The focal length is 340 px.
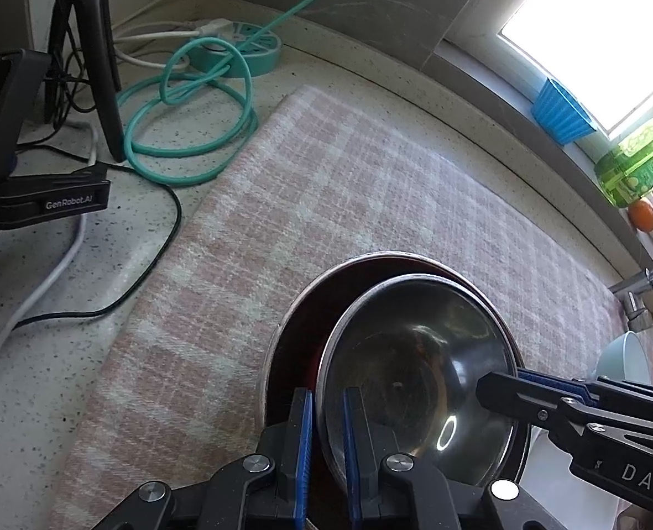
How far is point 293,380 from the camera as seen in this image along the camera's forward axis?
0.387ft

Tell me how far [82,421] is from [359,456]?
0.154 m

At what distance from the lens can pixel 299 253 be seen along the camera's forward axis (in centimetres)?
22.5

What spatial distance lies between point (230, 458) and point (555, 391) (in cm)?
16.5

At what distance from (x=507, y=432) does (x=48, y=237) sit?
0.330 metres

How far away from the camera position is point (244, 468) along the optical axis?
7.0cm

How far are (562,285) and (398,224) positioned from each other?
0.237 m

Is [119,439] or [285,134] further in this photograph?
[285,134]

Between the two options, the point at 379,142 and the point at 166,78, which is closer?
the point at 166,78

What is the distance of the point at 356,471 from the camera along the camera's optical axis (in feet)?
0.232

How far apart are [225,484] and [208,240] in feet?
0.539

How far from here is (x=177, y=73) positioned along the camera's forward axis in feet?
1.013

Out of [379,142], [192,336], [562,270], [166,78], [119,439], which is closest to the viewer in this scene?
[119,439]

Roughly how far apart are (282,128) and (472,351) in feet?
0.724

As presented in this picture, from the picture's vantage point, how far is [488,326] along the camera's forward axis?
6.21 inches

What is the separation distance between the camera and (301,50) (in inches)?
16.58

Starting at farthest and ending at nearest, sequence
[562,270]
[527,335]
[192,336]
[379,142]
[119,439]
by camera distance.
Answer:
1. [562,270]
2. [379,142]
3. [527,335]
4. [192,336]
5. [119,439]

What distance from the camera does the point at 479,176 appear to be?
0.420 metres

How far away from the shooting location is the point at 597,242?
1.622ft

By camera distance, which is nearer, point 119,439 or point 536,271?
point 119,439

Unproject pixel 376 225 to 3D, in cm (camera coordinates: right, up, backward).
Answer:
(3.9, 3.1, -26.0)

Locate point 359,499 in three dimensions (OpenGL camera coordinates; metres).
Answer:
(0.007, -0.053, -0.063)

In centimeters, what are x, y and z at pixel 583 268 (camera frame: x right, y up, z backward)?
(36.3, 0.8, -38.2)
